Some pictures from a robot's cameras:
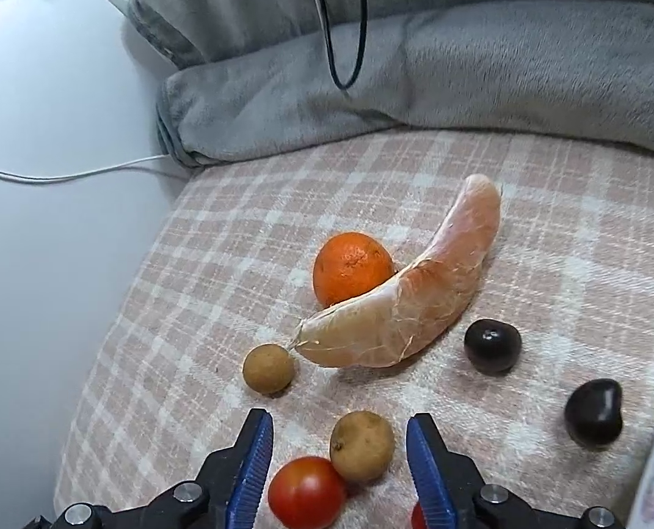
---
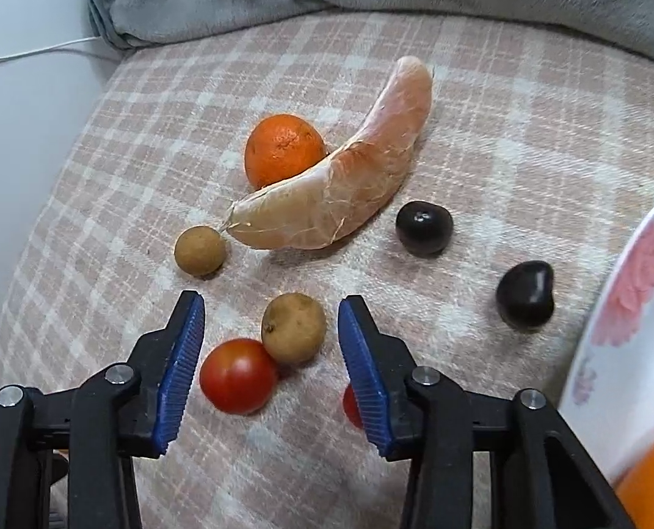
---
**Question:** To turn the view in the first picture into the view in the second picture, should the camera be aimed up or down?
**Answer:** down

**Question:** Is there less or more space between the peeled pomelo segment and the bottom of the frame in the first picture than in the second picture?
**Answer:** less

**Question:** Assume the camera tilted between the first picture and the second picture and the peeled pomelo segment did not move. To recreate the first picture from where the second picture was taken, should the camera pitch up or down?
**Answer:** up

